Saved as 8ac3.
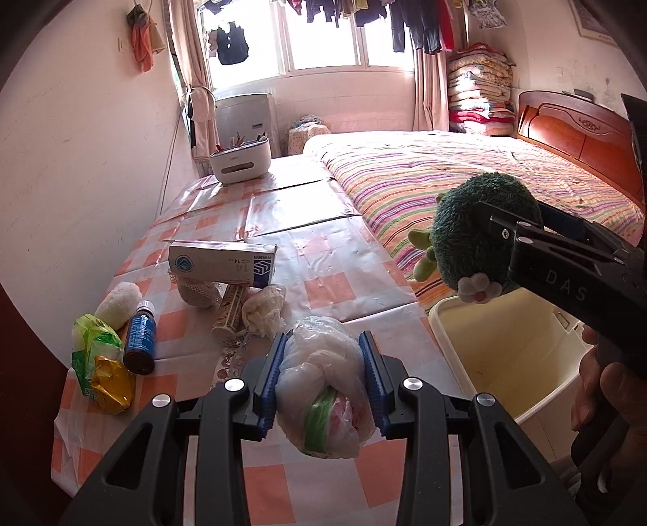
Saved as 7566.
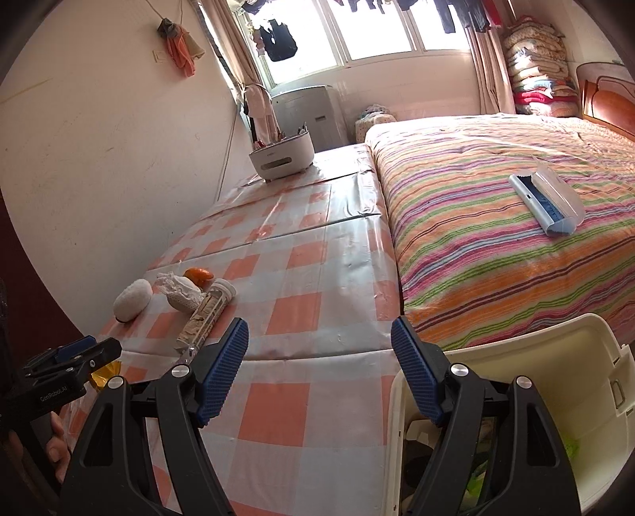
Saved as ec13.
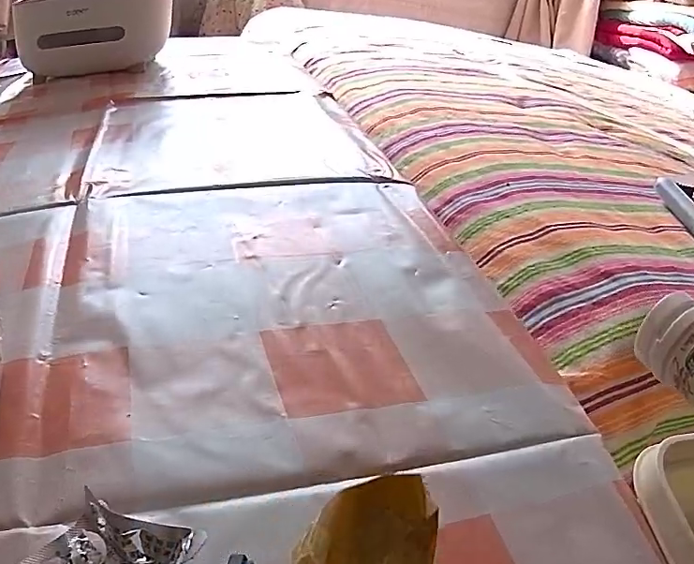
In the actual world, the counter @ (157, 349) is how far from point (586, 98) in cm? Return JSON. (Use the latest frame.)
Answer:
{"answer_cm": 86}
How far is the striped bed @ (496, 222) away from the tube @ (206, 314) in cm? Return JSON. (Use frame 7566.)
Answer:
{"answer_cm": 38}
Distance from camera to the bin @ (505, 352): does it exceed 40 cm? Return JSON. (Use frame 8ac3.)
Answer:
{"answer": false}
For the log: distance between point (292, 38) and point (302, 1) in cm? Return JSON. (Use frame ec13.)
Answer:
{"answer_cm": 162}
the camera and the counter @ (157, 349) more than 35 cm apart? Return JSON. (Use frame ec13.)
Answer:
{"answer": false}
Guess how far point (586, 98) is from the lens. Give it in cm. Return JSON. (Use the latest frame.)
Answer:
{"answer_cm": 87}
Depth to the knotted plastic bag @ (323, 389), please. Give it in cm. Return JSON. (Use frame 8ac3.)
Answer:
{"answer_cm": 9}
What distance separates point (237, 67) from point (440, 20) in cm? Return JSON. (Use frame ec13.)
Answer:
{"answer_cm": 227}
